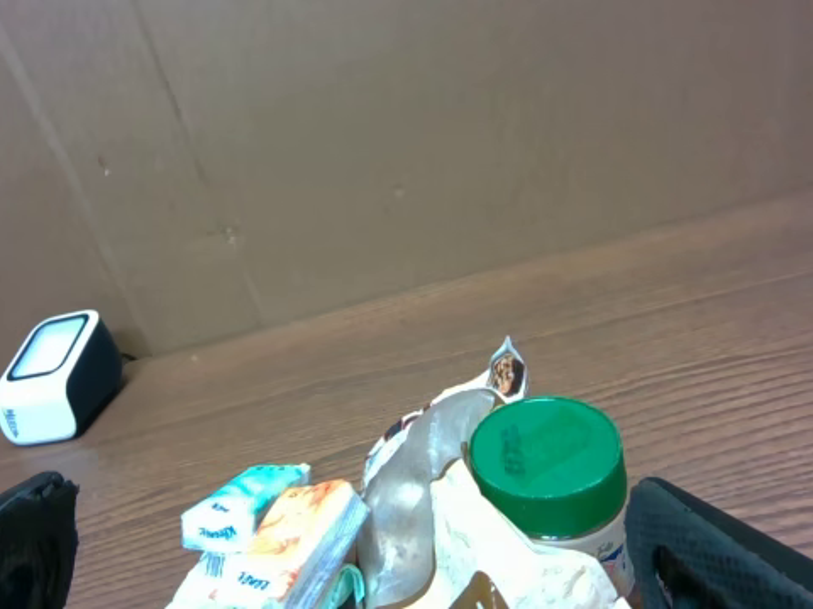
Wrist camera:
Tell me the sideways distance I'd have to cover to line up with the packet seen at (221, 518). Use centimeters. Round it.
8 centimeters to the left to line up with the packet seen at (221, 518).
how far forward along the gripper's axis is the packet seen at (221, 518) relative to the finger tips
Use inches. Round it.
The packet seen at (221, 518): 6 inches.
